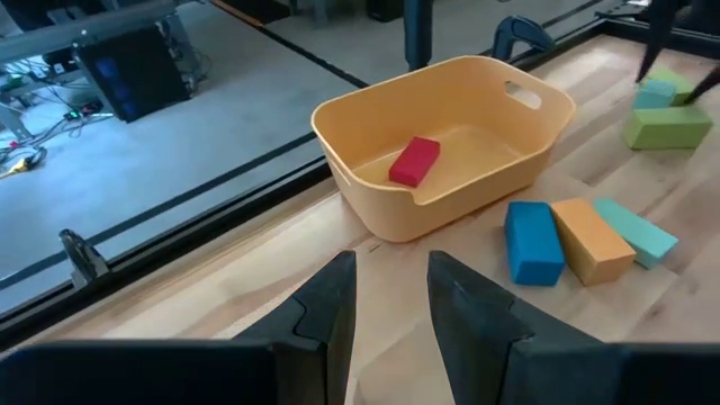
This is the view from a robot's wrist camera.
Operator: Which side of the red block at [411, 167] needs a block so the blue block at [536, 258] can't slide sideways into it, left or right, from the camera's view?
Robot: Right.
Operator: Which way should the wrist camera pan, left or right, to push the green block at [660, 128] out of the image soonest?
Robot: Left.
Operator: To drag the blue block at [536, 258] away from the green block at [660, 128], should I pull it rightward in the picture?
Robot: No.
Operator: Sweeping left in the camera image, does the gripper travel away from or toward the orange block at [599, 253]?
Robot: Away from.
Operator: If my eyes are on the red block at [411, 167] and I'm where the camera is, should I glance left or right to spot the orange block at [599, 253]?
Robot: Right.
